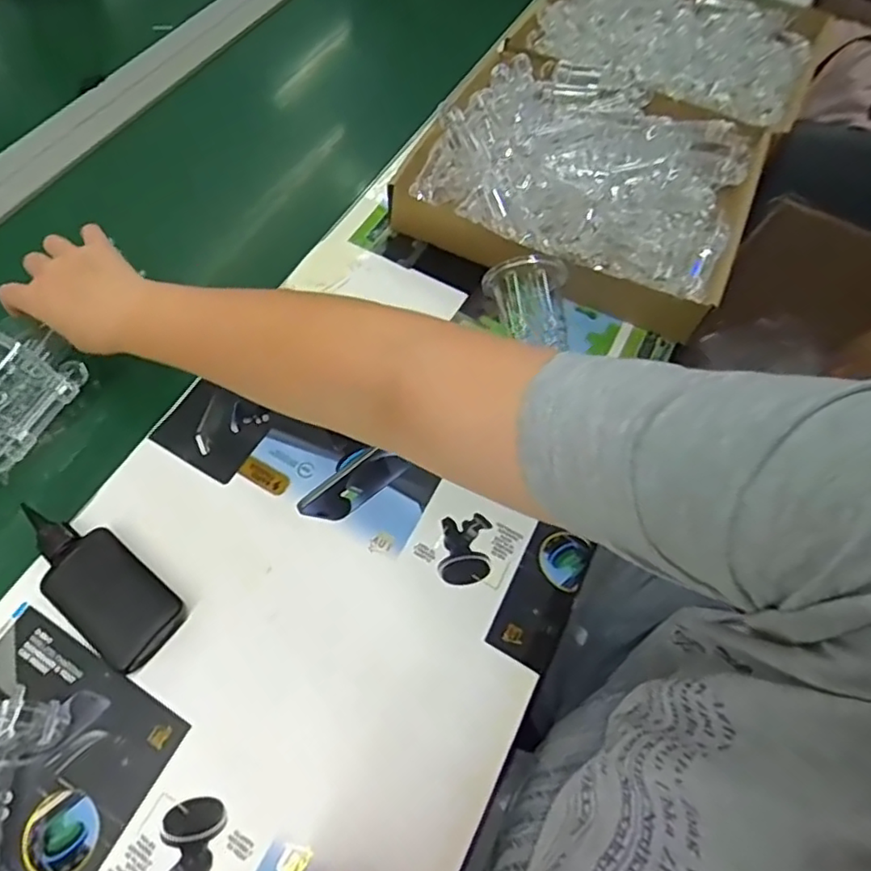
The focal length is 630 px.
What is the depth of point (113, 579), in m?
0.426
